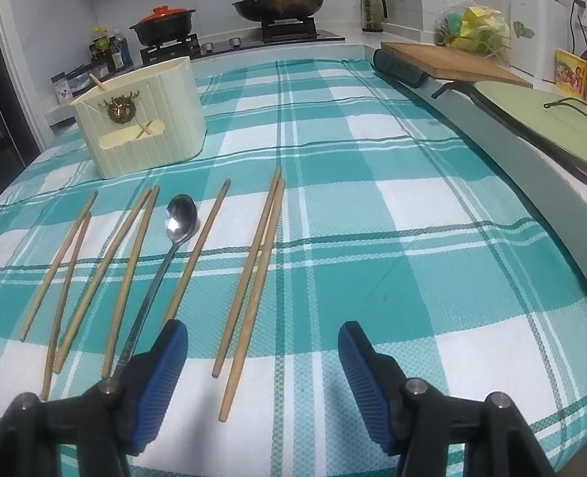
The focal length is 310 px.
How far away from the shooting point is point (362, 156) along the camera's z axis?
0.34 metres

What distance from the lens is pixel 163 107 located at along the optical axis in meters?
0.32

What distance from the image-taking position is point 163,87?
304 mm

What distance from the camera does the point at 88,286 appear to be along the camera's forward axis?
21.4 cm

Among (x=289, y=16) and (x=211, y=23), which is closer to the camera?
(x=289, y=16)

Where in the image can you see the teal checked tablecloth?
(367, 222)

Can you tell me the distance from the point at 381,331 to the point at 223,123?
1.341 ft

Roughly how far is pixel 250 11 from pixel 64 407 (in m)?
1.08

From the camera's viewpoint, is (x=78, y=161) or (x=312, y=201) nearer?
(x=312, y=201)

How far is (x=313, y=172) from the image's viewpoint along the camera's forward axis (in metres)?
0.32

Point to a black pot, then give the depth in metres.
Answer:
(163, 25), 0.788 metres

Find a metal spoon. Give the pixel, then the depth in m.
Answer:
(181, 215), 0.257 m

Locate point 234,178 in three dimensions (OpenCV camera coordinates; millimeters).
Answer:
(-64, -66, 326)

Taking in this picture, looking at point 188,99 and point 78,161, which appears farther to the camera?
point 78,161

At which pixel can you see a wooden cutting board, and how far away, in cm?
(452, 65), 40.1 cm

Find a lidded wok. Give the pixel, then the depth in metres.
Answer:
(280,5), 0.753 metres

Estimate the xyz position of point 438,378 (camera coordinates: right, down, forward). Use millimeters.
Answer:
(85, 79, 149)

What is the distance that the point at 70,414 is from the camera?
2.17 inches

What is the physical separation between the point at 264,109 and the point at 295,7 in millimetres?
590

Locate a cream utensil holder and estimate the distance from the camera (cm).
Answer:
(142, 122), 32.6 cm

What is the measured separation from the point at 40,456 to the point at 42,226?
0.38 m

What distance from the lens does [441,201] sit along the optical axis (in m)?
0.27

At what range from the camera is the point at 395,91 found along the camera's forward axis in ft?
1.73
